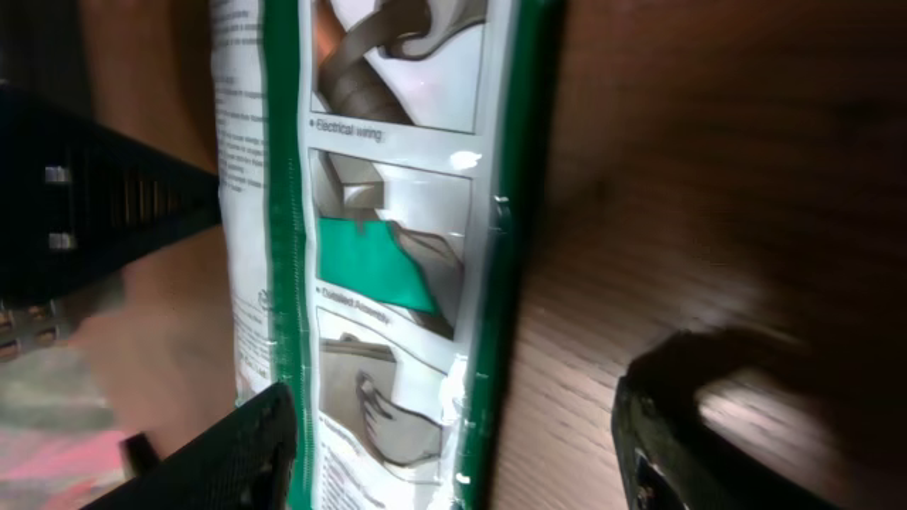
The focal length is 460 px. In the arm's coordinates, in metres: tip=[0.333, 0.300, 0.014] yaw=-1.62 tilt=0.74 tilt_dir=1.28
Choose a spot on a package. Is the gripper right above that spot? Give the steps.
Package: pixel (398, 119)
Where the gripper would land: (518, 374)
Error right in the image ≈ -0.026 m
Error up in the image ≈ 0.061 m
Image right, in the arm's axes = (cos(yaw), sin(yaw)) = (cos(-1.62), sin(-1.62)) = (-0.049, -0.999)
Image up, in the arm's axes = (-sin(yaw), cos(yaw)) = (0.999, -0.049)
Move = error right × image right + error up × image up = -0.026 × (-0.049, -0.999) + 0.061 × (0.999, -0.049) = (0.062, 0.023) m
Target = tip + move = (0.333, 0.300) + (0.062, 0.023) = (0.395, 0.323) m
Distance to move = √(0.062² + 0.023²) = 0.066 m
Lined up (within 0.02 m)? 0.066 ≥ 0.02, so no
